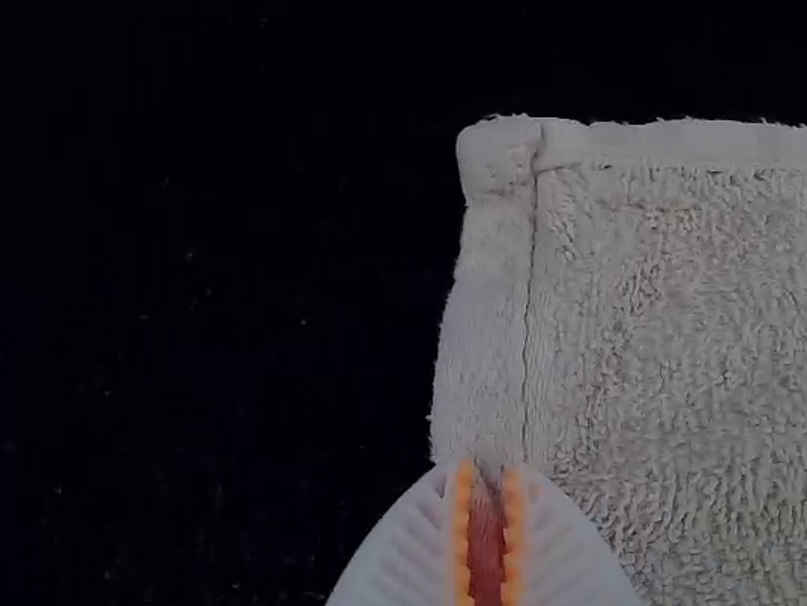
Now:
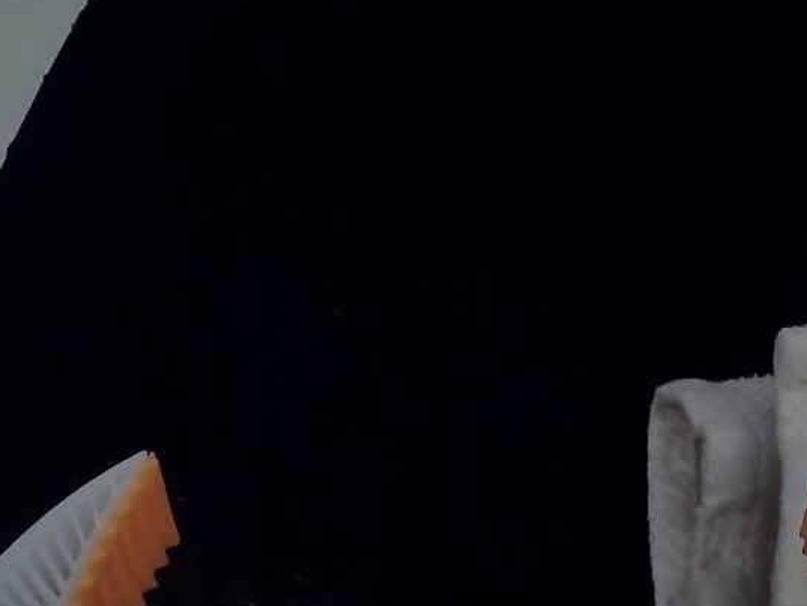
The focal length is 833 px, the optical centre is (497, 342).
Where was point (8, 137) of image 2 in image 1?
out of view
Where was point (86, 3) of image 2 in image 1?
out of view
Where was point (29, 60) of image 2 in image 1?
out of view
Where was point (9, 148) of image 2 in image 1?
out of view
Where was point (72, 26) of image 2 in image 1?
out of view
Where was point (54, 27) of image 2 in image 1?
out of view
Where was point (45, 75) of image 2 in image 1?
out of view
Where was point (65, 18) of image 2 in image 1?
out of view
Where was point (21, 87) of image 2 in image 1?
out of view
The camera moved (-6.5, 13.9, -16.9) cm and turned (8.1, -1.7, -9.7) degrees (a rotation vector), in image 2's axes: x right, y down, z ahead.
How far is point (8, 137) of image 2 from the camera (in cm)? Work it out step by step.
Same point in image 1: out of view, so can't triangulate
Estimated depth ≈ 27.5 cm
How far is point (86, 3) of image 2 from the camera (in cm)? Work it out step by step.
Same point in image 1: out of view, so can't triangulate
Estimated depth ≈ 31.3 cm
